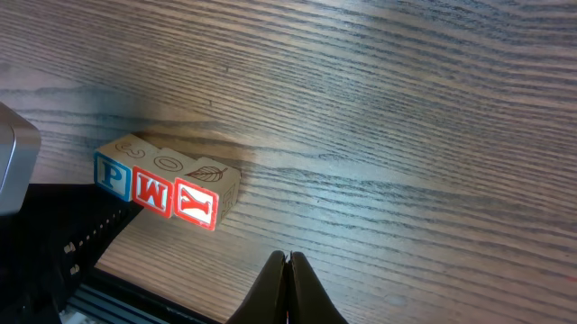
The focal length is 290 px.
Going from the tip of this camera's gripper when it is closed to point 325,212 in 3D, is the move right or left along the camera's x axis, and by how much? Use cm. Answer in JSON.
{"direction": "right", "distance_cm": 2.6}

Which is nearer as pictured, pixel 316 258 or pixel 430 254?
pixel 430 254

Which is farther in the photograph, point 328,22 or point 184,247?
point 184,247

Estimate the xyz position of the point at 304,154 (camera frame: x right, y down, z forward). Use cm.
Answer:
(1.1, -0.4, 17.2)

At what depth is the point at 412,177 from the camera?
6.20 inches

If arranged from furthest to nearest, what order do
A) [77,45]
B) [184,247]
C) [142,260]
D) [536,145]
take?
[142,260] > [184,247] > [77,45] > [536,145]

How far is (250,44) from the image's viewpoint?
155 mm

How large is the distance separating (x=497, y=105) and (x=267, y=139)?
0.382 feet

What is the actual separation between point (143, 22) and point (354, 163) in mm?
147

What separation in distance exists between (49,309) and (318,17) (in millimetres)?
203

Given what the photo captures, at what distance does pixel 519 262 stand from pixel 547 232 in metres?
0.023

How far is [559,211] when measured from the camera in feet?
0.462

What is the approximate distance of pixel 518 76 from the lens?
0.123m

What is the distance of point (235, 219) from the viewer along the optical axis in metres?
0.213

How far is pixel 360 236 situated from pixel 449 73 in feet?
0.347

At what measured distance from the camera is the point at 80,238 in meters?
0.181

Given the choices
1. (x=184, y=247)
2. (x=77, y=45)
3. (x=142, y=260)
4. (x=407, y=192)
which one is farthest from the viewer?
(x=142, y=260)

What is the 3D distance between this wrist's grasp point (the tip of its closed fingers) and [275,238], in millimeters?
115

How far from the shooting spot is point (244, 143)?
0.183m

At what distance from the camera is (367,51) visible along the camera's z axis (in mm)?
138

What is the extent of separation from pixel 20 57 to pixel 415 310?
1.093ft

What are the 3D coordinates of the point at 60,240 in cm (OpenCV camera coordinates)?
(-12.1, 4.3, 15.5)

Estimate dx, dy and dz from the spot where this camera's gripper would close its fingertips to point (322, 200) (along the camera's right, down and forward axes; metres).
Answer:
(0.023, -0.010, 0.087)

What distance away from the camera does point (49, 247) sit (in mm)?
147

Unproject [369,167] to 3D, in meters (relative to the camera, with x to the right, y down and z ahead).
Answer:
(0.046, 0.004, 0.163)

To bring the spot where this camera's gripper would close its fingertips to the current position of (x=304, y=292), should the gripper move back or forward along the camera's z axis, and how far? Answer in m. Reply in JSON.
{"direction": "back", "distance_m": 0.029}

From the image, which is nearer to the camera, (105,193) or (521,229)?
(521,229)
